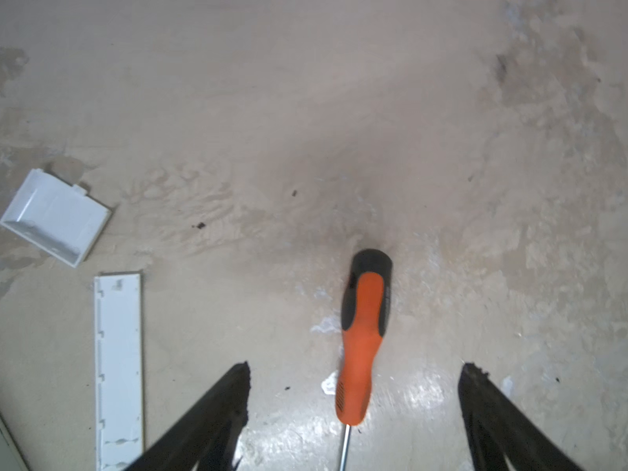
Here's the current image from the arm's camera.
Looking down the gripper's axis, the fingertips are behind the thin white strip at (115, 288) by 8.1 centimeters.
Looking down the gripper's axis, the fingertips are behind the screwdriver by 6.3 centimeters.
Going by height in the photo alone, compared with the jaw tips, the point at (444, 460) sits lower.
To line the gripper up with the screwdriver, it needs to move 0.9 centimeters to the right.
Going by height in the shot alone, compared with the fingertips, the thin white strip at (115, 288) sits higher.
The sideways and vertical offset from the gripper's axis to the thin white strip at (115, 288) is 15.5 centimeters to the left and 2.2 centimeters down.
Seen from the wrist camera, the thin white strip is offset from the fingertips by 15.5 centimeters to the left.
